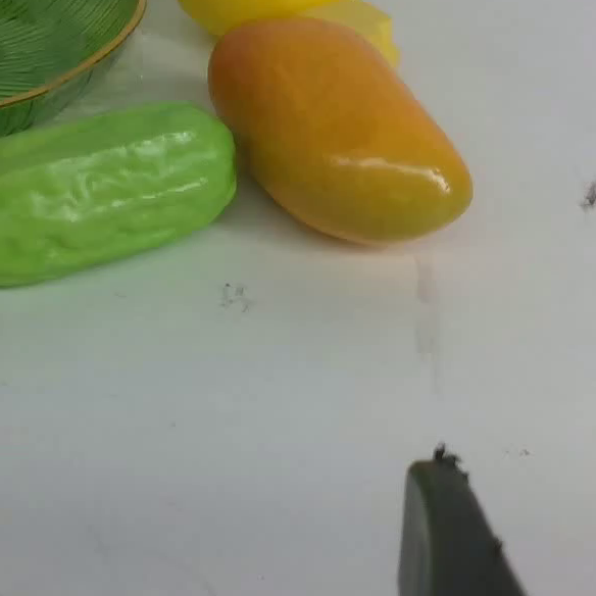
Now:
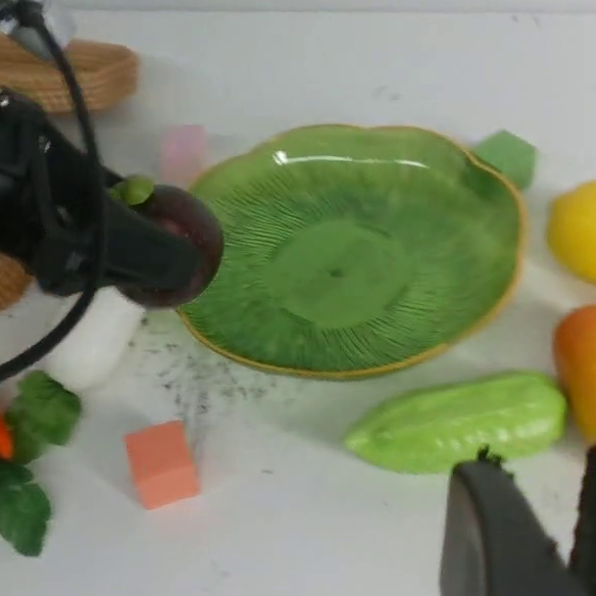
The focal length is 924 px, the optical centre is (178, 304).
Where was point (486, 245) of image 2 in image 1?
[94, 12]
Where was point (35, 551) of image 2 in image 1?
out of view
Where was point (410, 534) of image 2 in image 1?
[9, 371]
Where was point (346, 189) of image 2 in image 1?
out of view
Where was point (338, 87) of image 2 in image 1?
out of view
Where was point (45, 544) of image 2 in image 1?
out of view
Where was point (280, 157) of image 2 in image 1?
out of view
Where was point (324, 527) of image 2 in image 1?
out of view
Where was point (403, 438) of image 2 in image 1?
out of view
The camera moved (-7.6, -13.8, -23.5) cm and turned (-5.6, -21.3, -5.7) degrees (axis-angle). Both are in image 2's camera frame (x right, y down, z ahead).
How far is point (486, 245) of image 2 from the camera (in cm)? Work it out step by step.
Match in image 1: (94, 12)
Lens distortion: small
With the camera's turn undone = (94, 12) rotated by (5.6, 21.3, 5.7) degrees = (486, -96)
Parallax in y = -96 − 245 = -341 px
Pixels from centre = -96 − 304 = -400 px
Depth = (focal length × move down − pixels from centre × move ahead) / parallax = (924 × (-13.8) − (-400) × (-23.5)) / (-341) = (-12751.2 − 9400) / (-341) = -22151.2 / (-341) = 65.0 cm
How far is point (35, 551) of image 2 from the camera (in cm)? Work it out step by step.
Match in image 1: out of view, so can't triangulate
Estimated depth ≈ 55.5 cm
